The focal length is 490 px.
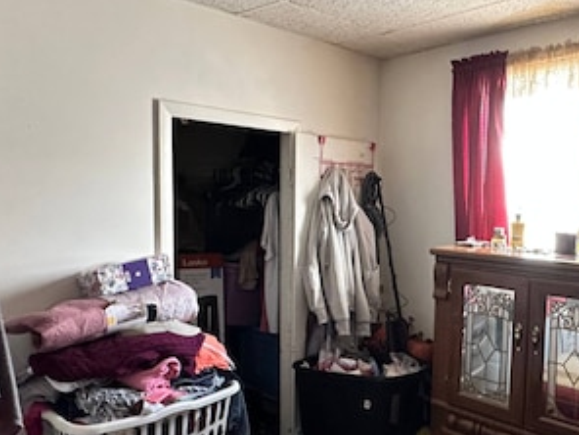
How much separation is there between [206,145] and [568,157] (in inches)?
89.3

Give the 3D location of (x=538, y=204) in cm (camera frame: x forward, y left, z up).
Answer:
(219, -120, 6)

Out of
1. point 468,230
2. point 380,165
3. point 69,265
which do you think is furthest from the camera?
point 380,165

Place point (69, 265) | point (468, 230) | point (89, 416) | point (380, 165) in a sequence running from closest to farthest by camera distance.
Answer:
point (89, 416)
point (69, 265)
point (468, 230)
point (380, 165)

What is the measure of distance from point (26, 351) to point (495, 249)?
184 centimetres

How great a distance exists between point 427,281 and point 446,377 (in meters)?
0.72

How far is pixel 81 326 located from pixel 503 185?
74.2 inches

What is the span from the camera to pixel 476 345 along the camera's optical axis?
198 centimetres

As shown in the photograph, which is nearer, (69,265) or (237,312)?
(69,265)

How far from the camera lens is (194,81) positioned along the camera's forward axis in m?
2.17

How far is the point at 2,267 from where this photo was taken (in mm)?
1741

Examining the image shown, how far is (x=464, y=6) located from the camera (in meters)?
2.03

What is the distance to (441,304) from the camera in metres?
2.08

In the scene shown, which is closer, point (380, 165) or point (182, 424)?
point (182, 424)

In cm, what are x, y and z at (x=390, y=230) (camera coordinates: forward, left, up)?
(286, -63, -8)

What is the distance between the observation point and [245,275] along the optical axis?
2.92 metres

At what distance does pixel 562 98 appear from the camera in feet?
6.87

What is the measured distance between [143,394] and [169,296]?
40 centimetres

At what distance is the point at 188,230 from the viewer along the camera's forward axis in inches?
128

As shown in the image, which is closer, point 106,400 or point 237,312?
point 106,400

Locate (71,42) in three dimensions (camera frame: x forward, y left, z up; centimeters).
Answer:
(187, 74, 61)

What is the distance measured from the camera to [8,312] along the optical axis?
5.75ft

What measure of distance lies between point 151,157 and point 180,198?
1.21 meters
